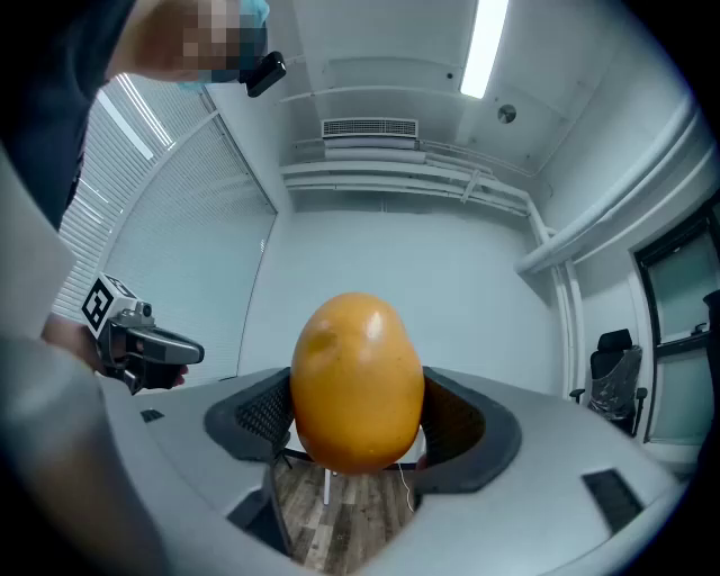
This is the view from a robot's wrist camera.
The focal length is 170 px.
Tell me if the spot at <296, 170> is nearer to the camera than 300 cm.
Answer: yep
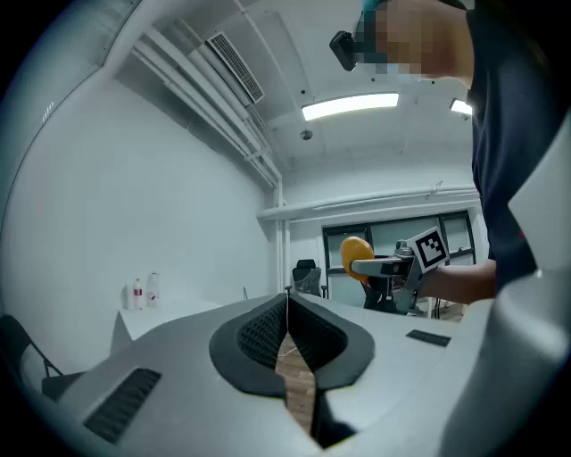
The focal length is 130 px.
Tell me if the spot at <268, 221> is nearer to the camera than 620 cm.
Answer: yep
